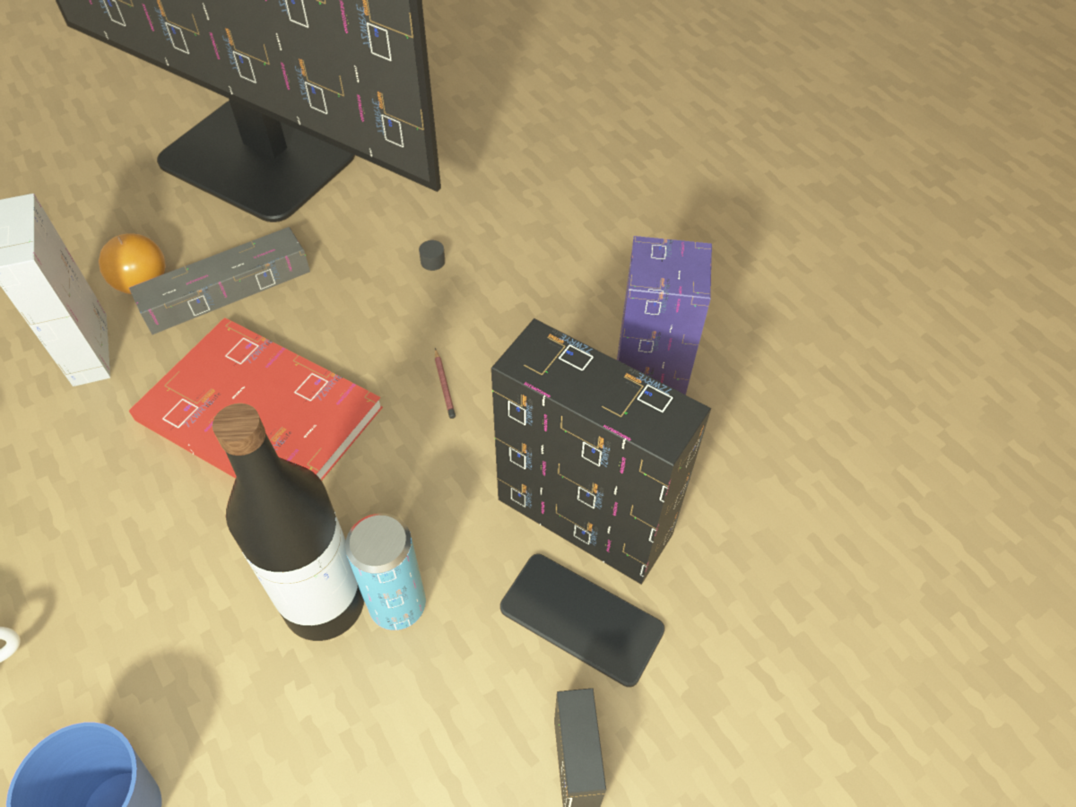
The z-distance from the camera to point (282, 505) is 0.628 m.
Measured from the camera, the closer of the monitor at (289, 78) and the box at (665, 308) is the box.
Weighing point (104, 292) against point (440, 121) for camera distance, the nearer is point (104, 292).
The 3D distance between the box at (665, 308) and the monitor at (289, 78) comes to 0.532 m.
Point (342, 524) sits 0.865 m from the camera.
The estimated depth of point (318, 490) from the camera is 0.662 m.
